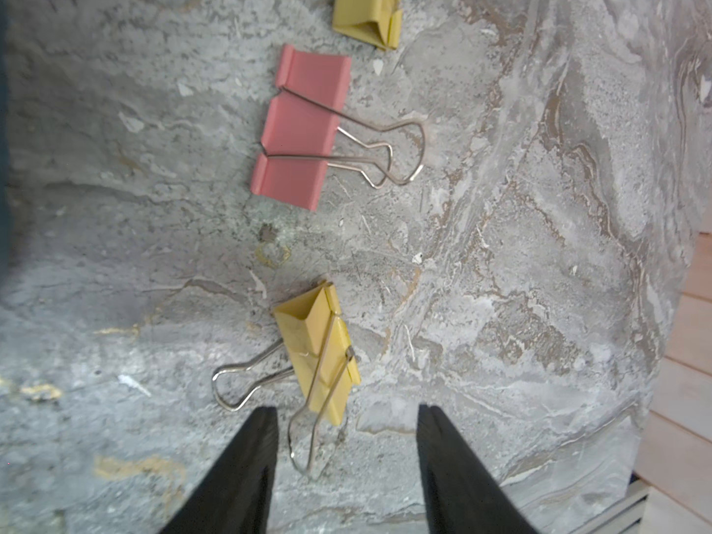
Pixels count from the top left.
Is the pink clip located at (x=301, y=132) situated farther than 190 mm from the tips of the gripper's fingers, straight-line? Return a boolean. False
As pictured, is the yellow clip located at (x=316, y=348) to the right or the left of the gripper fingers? left
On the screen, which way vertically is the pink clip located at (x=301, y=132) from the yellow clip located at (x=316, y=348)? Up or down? up
